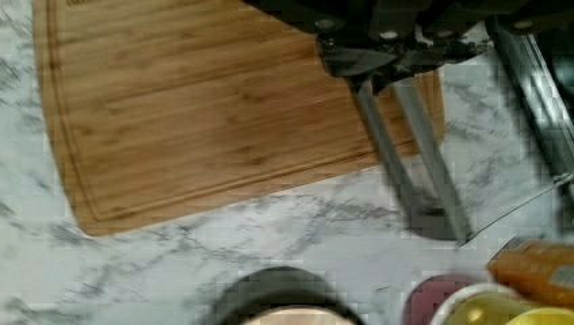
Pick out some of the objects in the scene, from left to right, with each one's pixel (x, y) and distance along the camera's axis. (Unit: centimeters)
- wooden cutting board: [155, 110], 44.4 cm
- black round pot: [263, 291], 34.2 cm
- dark red bowl: [421, 305], 43.4 cm
- orange box: [540, 271], 39.6 cm

